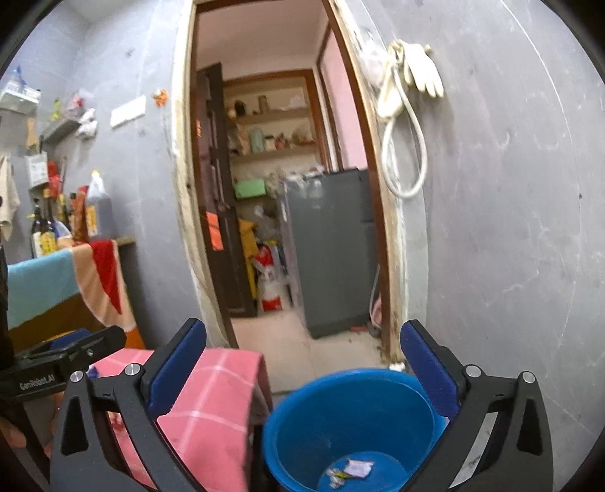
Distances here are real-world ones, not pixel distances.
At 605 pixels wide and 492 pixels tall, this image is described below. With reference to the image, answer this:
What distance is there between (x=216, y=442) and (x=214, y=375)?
0.121 meters

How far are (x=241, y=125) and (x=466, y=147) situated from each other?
71.12 inches

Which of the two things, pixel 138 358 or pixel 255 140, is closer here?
pixel 138 358

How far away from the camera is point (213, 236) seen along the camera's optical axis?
57.10 inches

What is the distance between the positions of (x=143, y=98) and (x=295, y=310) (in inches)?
58.52

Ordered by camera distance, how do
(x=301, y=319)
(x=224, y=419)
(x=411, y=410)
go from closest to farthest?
(x=224, y=419), (x=411, y=410), (x=301, y=319)

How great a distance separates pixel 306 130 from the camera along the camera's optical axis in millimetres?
1843

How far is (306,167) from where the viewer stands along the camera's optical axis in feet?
6.210

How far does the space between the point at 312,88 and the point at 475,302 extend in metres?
1.977

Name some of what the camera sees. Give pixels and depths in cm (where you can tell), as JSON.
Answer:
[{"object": "blue bucket", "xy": [355, 416], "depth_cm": 36.1}, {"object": "grey wall", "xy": [510, 226]}]

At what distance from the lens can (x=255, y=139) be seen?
1.763 metres

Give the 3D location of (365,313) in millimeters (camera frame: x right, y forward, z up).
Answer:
(347, 1171, -323)

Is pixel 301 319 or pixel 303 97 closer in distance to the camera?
pixel 301 319

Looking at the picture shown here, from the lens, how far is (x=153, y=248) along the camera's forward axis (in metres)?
0.664

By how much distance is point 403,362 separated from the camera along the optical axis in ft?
2.684

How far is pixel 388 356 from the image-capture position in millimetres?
869

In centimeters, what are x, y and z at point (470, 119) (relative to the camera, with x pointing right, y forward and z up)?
(42.2, 38.8, 32.8)

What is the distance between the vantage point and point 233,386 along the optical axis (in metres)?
0.272
